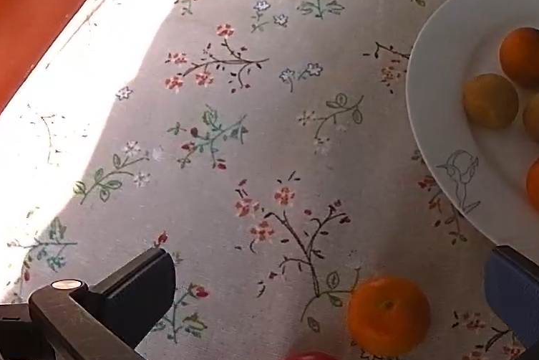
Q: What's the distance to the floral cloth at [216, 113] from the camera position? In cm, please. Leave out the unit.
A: 28.7
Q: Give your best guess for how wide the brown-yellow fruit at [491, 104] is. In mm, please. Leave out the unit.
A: 28
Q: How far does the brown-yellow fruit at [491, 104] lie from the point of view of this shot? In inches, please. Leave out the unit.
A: 9.9
